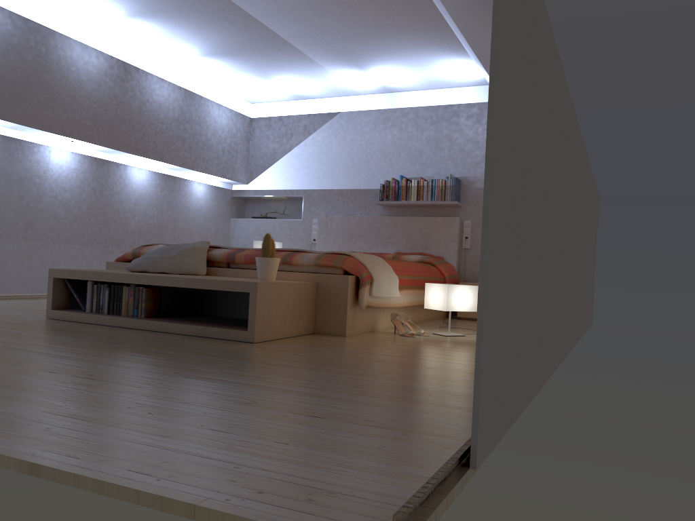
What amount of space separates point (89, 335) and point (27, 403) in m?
1.46

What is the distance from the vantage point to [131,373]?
2.07m

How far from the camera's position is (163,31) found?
207 inches

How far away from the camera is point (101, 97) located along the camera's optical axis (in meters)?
5.35

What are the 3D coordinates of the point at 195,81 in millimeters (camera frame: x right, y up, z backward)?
(-1636, 1936, -6492)

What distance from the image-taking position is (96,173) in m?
5.61

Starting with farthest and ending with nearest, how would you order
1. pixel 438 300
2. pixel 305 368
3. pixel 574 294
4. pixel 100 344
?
pixel 438 300 → pixel 574 294 → pixel 100 344 → pixel 305 368

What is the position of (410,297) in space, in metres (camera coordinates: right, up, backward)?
(0.45, -0.27, -4.33)

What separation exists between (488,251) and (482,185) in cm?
518

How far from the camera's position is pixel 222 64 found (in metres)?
6.05

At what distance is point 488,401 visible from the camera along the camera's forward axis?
131 centimetres

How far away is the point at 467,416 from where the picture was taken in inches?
66.5

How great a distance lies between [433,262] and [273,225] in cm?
262

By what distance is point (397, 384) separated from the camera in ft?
6.94

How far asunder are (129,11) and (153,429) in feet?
14.5

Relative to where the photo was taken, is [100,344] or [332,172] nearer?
[100,344]

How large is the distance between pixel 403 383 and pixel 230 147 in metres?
5.51

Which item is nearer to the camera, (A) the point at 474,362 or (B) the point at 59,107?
(A) the point at 474,362

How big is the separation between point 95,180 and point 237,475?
5.10 metres

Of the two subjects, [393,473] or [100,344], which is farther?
[100,344]

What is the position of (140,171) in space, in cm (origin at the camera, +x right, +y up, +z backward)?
(-211, 90, -611)

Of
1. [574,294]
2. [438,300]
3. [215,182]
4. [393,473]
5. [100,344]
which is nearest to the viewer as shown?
[393,473]

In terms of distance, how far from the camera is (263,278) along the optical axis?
3.44 m
